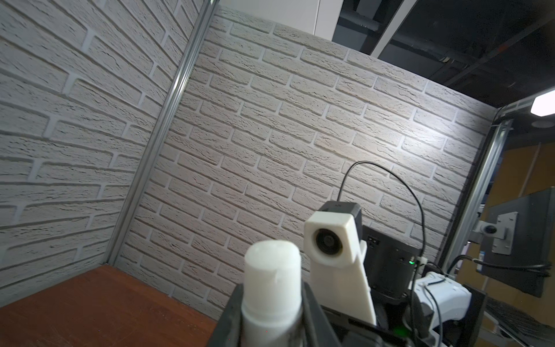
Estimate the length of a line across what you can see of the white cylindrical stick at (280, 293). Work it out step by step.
True size ≈ 2.2 cm
Opposite edges: (243, 293), (301, 293)
Size in the image = 301 - 243 = 58 px
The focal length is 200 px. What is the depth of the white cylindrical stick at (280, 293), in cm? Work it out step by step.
Depth = focal length × true size / size in the image = 200 × 2.2 / 58 = 7.6 cm
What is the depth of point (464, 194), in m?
0.62
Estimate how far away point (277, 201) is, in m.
0.66
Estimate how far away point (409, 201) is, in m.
0.63
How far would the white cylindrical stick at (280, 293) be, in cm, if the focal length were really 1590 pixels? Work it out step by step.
Depth = focal length × true size / size in the image = 1590 × 2.2 / 58 = 60.3 cm
